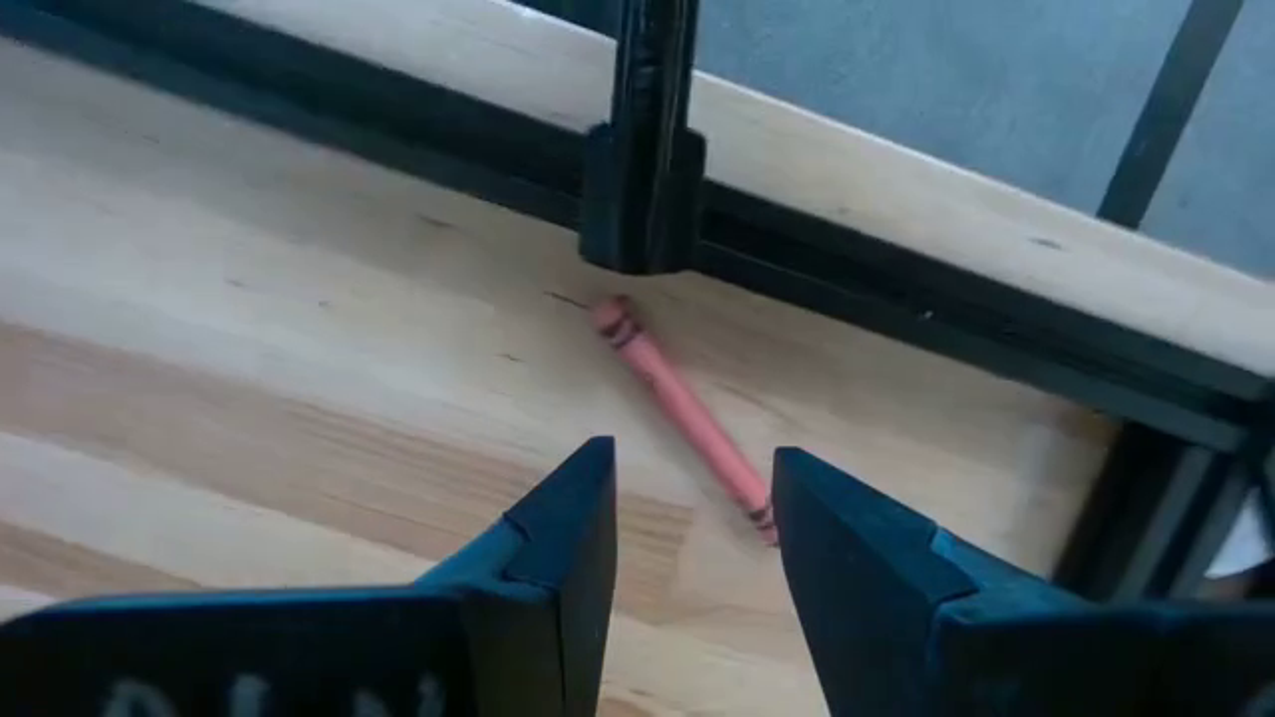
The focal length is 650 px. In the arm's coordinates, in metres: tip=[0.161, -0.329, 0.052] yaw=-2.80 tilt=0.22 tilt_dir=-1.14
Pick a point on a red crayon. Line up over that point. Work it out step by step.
Red crayon: at (618, 325)
Spot straight below the gripper: (695, 397)
Error right in the picture ≈ -0.019 m
Error up in the picture ≈ 0.018 m
Picture right, in the arm's axes = (cos(yaw), sin(yaw)) = (cos(-2.80), sin(-2.80)) = (-0.942, -0.335)
Picture up, in the arm's axes = (-sin(yaw), cos(yaw)) = (0.335, -0.942)
Move = error right * picture right + error up * picture up = -0.019 * (-0.942, -0.335) + 0.018 * (0.335, -0.942) = (0.024, -0.011) m
Goal = tip + move = (0.161, -0.329) + (0.024, -0.011) = (0.185, -0.340) m
Distance to move = sqrt(0.024^2 + (-0.011)^2) = 0.026 m
Lined up before moving (within 0.02 m)? 0.026 >= 0.02, so no
